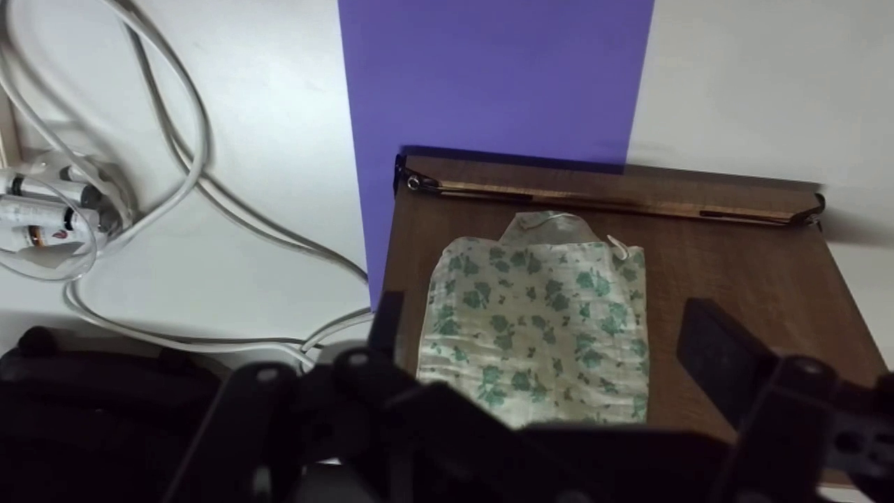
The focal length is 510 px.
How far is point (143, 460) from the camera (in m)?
0.581
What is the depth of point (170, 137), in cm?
48.9
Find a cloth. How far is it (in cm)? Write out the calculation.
Pixel: (535, 343)
Endpoints: (423, 323), (645, 315)
Size in the image = √((645 − 423)² + (323 − 315)²) = 222 px
Actual size ≈ 16.8 cm
Distance = focal length × actual size / size in the image = 510 × 16.8 / 222 = 38.6 cm
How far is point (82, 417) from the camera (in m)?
0.589
